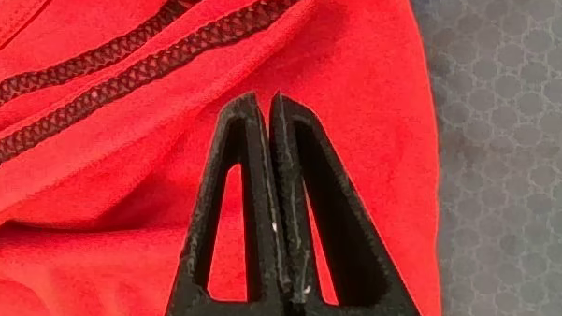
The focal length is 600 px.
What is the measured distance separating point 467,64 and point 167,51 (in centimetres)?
8.9

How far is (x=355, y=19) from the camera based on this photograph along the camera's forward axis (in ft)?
0.552

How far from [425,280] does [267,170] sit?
10.7 centimetres

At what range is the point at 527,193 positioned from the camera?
19.2 cm

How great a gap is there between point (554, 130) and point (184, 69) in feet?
0.362

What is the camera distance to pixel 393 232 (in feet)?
0.598

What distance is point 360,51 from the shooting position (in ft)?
0.559

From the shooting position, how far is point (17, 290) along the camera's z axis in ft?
0.642

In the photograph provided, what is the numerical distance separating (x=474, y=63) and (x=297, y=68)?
5.4cm

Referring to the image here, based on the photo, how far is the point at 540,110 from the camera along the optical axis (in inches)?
7.33

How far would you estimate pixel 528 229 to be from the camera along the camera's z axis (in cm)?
19.5

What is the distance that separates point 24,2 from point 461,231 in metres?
0.162

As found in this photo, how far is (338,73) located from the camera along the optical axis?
0.172m

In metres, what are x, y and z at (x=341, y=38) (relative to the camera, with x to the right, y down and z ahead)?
(0.017, -0.034, 0.169)

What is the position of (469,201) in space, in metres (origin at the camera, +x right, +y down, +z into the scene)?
(0.058, 0.013, 0.195)

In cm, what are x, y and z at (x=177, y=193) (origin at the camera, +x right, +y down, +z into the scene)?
(-3.2, 1.1, 18.4)

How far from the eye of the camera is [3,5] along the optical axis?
195 millimetres

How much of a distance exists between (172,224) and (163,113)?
0.126 ft
